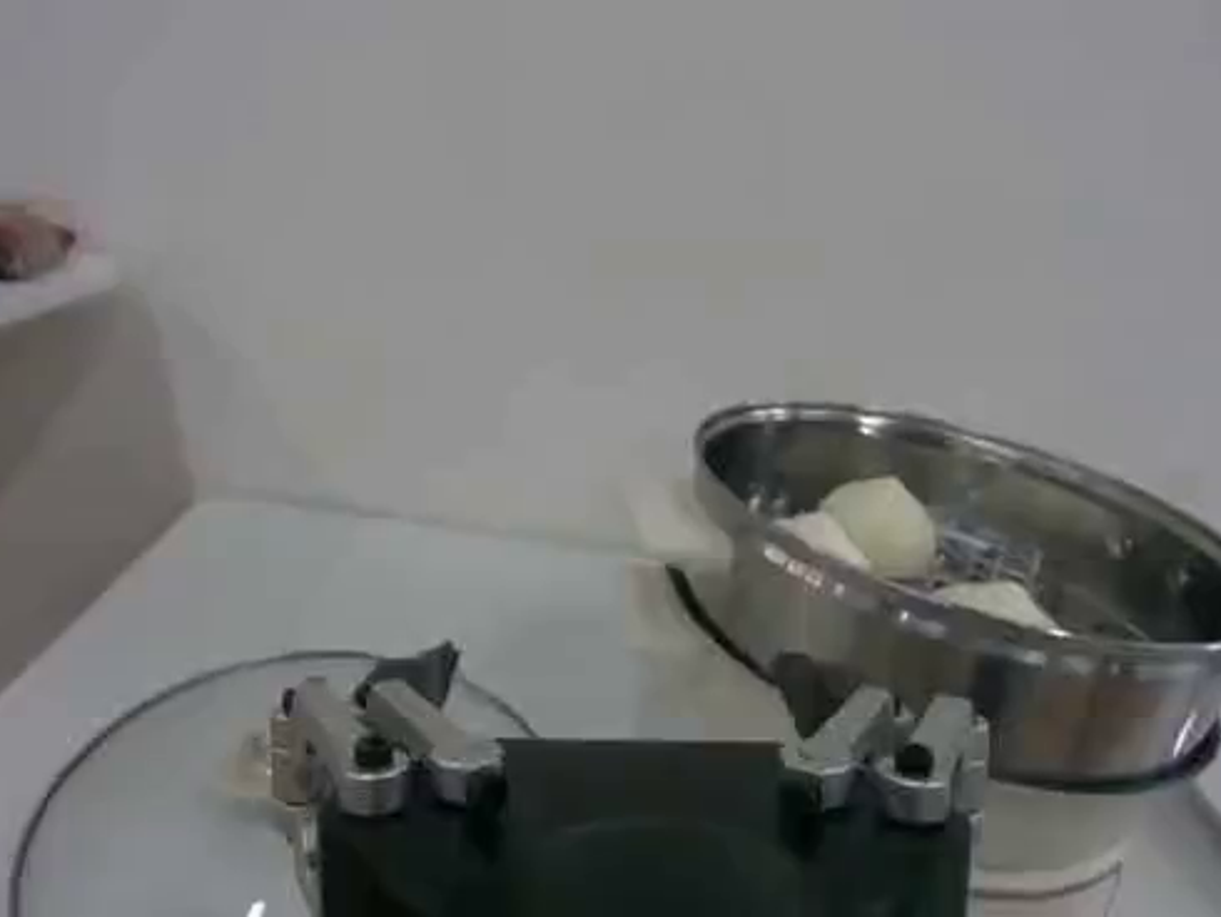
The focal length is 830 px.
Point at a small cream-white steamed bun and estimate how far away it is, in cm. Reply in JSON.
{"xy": [880, 517], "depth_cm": 50.1}
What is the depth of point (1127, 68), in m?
0.607
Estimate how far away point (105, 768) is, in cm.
46.4
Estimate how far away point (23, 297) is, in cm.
57.7
